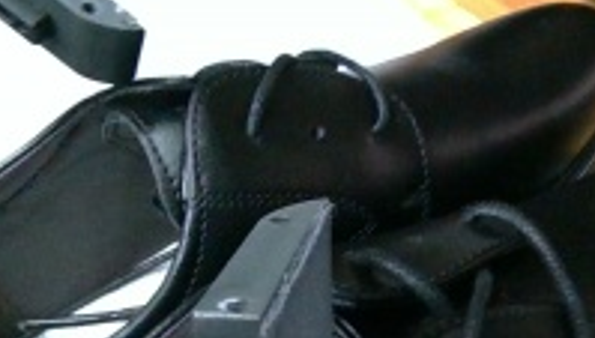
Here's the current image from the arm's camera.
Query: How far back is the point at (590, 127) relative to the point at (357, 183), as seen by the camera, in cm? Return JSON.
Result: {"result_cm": 5.0}
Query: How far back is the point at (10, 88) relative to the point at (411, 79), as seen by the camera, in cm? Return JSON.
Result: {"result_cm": 18.7}
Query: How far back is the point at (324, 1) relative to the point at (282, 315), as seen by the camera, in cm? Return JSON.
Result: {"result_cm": 31.3}
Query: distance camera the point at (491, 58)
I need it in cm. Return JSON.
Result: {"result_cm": 22.5}
